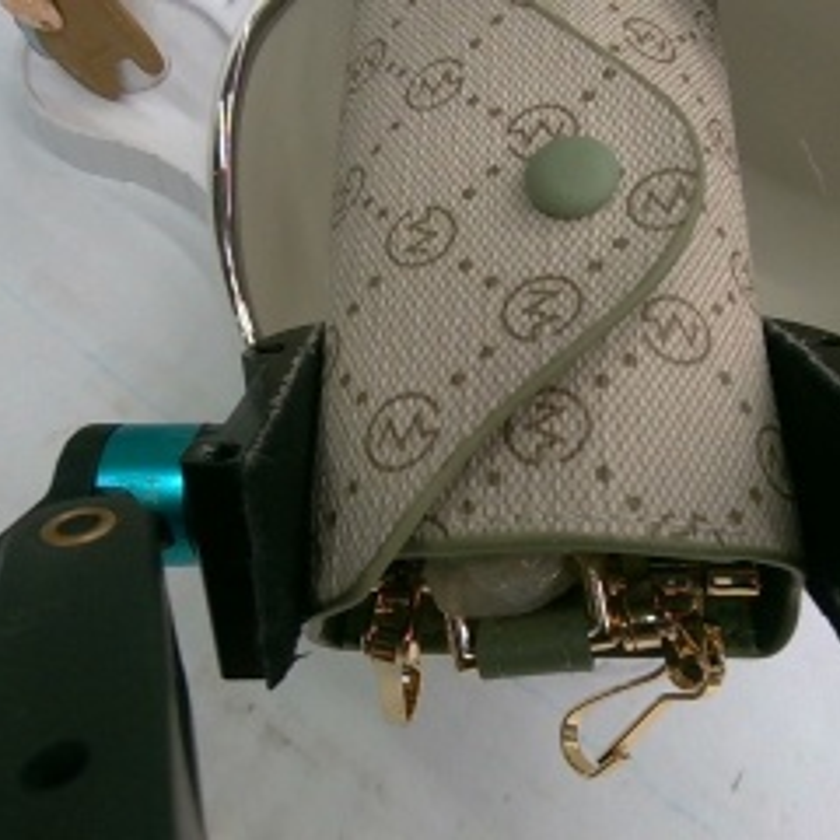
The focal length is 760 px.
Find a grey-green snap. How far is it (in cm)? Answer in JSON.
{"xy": [572, 169], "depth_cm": 9.3}
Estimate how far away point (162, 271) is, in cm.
19.9
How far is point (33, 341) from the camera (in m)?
0.187
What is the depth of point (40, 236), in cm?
19.8
